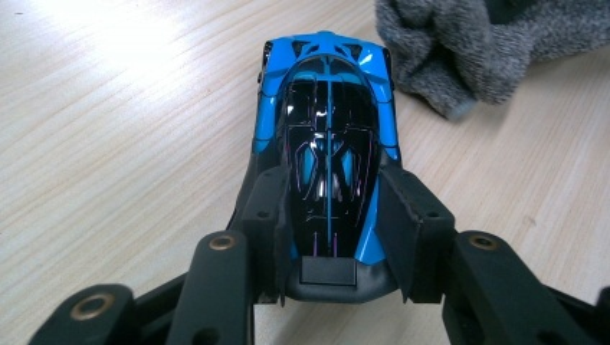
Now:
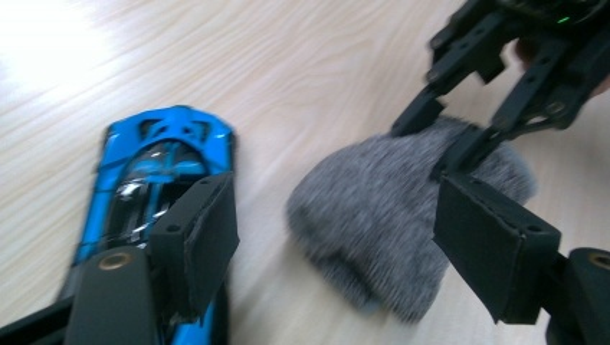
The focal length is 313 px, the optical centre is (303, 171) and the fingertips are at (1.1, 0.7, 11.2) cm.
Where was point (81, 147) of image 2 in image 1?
[232, 71]
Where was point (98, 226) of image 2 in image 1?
[271, 123]
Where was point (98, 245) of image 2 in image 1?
[275, 137]
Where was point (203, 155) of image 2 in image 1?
[358, 70]
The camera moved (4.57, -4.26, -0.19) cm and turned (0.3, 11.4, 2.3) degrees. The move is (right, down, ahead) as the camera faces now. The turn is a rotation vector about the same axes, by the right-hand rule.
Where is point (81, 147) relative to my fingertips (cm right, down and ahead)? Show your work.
Match in image 1: (232, 71)
Lens distortion: small
Corrected for the turn = (232, 71) rotated by (-0.3, -11.4, -2.3) degrees = (158, 70)
Shift in x = 158 - 81 = 77 px
Pixels from centre = 158 - 303 = -145 px
Depth = (focal length * move right - pixels from centre * move ahead) / shift = (313 * 4.57 - (-145) * (-0.19)) / 77 = (1430.41 - 27.55) / 77 = 1402.86 / 77 = 18.2 cm
Right of the camera ~ -13.1 cm
Down from the camera ~ -1.5 cm
From the fingertips = (right, down, depth) - fingertips = (-13.1, -1.5, 18.2) - (1.1, 0.7, 11.2) = (-14.2, -2.2, 7.0) cm
Between the fingers? no
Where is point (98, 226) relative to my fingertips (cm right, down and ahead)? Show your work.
Match in image 1: (271, 123)
Lens distortion: small
Corrected for the turn = (271, 123) rotated by (-0.3, -11.4, -2.3) degrees = (204, 125)
Shift in x = 204 - 98 = 106 px
Pixels from centre = 204 - 303 = -99 px
Depth = (focal length * move right - pixels from centre * move ahead) / shift = (313 * 4.57 - (-99) * (-0.19)) / 106 = (1430.41 - 18.81) / 106 = 1411.6 / 106 = 13.3 cm
Right of the camera = (x - centre x) * depth / focal length = (98 - 303) * 13.3 / 313 = -8.7 cm
Down from the camera = (y - centre y) * depth / focal length = (226 - 171) * 13.3 / 313 = 2.3 cm
From the fingertips = (right, down, depth) - fingertips = (-8.7, 2.3, 13.3) - (1.1, 0.7, 11.2) = (-9.8, 1.6, 2.1) cm
Between the fingers? no
